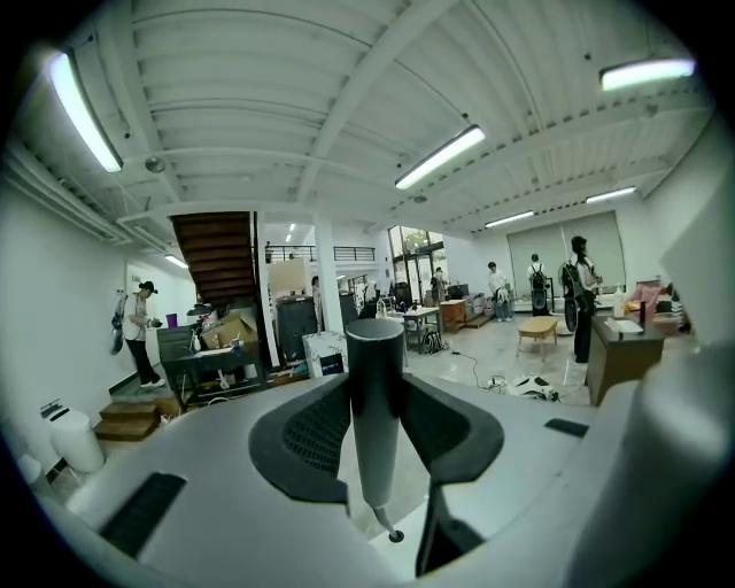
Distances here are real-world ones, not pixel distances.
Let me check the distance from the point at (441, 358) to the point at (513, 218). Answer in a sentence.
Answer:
The vector from the point at (441, 358) to the point at (513, 218) has a length of 3.6 meters.
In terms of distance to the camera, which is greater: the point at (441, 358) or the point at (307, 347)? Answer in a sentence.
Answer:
Out of the point at (441, 358) and the point at (307, 347), the one further from the camera is the point at (441, 358).
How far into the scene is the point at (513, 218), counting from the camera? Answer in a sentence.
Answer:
The camera is separated from the point at (513, 218) by 3.2 meters.
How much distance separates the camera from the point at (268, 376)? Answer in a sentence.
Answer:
From the lens, the point at (268, 376) is about 2.0 meters away.
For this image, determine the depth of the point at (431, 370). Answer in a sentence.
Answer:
The range from the camera to the point at (431, 370) is 2.4 meters.
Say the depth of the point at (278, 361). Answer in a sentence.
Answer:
From the viewpoint of this photo, the point at (278, 361) is 2.3 meters away.
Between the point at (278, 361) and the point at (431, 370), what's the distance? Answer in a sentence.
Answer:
From the point at (278, 361) to the point at (431, 370) it is 2.3 meters.
